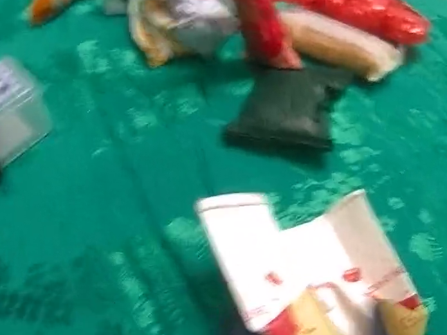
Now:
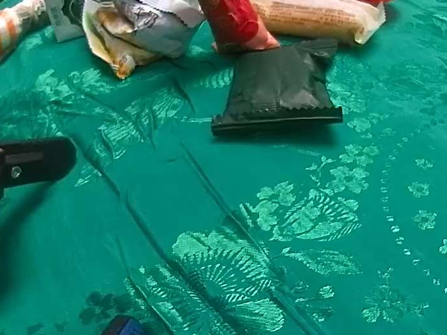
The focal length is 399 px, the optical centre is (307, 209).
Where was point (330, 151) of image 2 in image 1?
[318, 174]
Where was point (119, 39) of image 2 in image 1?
[159, 31]
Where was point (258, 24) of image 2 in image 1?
[285, 46]
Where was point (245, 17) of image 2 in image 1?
[274, 37]
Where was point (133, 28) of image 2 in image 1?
[174, 24]
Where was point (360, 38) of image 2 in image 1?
[373, 76]
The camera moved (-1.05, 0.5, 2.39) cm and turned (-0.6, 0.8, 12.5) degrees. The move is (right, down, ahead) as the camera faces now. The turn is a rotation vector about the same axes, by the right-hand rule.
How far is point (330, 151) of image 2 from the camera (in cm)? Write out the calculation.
Same point in image 1: (318, 174)
Lens distortion: small
Corrected for the turn = (318, 174) rotated by (0.6, -0.8, -12.5) degrees = (304, 169)
Shift in x = 304 - 330 = -26 px
Pixels from centre = 304 - 307 = -3 px
Depth = (focal length · move right - pixels from centre · move ahead) / shift = (399 · (-1.05) - (-3) · 2.39) / (-26) = (-418.95 - (-7.17)) / (-26) = -411.78 / (-26) = 15.8 cm
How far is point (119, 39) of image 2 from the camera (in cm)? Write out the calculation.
Same point in image 1: (159, 31)
Lens distortion: too large to triangulate
Depth ≈ 19.5 cm
